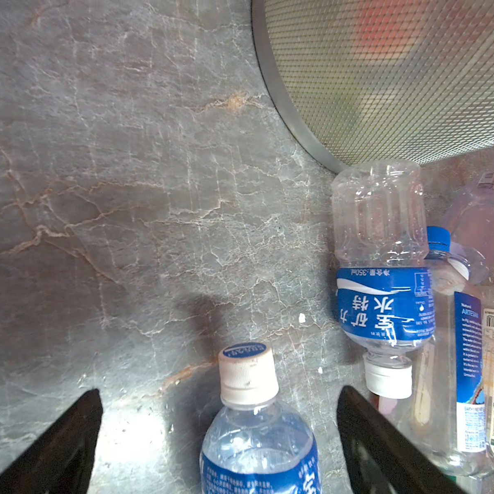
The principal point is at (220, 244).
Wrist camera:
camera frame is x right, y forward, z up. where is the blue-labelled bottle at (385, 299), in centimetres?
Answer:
(11.4, 19.0, -3.5)
